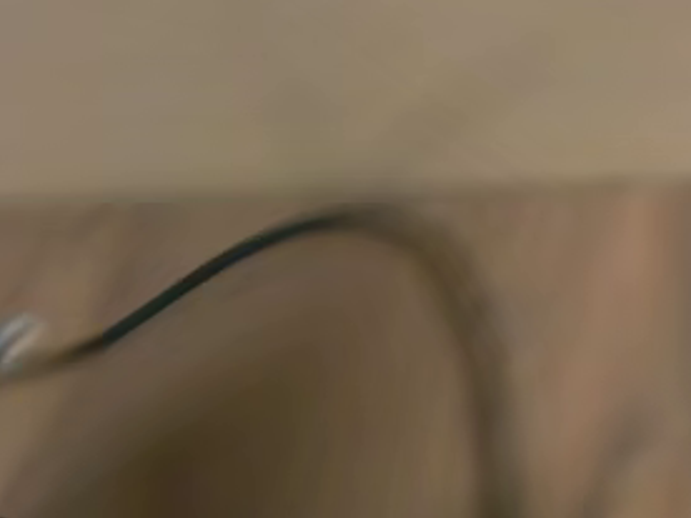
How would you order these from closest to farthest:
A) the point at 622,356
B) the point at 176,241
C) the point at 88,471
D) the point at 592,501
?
the point at 592,501, the point at 622,356, the point at 88,471, the point at 176,241

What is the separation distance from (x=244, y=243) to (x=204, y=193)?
32mm

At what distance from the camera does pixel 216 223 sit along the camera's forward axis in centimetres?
30.5

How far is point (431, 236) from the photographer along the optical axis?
0.26 m

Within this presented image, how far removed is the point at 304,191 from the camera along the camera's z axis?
0.977 ft

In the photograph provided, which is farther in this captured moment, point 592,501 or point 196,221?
point 196,221

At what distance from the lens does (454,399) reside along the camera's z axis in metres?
0.23

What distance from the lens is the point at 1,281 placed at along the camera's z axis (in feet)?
1.08

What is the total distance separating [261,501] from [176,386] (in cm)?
5.5

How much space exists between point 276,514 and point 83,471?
7.1 cm

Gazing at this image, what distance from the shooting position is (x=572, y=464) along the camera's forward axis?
201 mm

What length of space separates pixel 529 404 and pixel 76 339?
165mm

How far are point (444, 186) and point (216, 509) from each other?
12.6cm

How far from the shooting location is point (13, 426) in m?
0.28

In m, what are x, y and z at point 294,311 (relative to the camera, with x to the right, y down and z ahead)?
(-0.016, 0.017, 0.266)

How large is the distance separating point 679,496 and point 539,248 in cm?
8.7

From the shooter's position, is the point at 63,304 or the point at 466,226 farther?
the point at 63,304

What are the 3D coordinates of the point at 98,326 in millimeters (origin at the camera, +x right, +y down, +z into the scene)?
(-86, 24, 294)

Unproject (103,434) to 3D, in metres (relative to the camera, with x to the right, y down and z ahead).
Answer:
(-0.077, 0.056, 0.263)

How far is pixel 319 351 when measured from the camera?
252 millimetres

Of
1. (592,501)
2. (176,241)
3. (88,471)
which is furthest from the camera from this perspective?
(176,241)

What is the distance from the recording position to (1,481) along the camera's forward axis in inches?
10.52
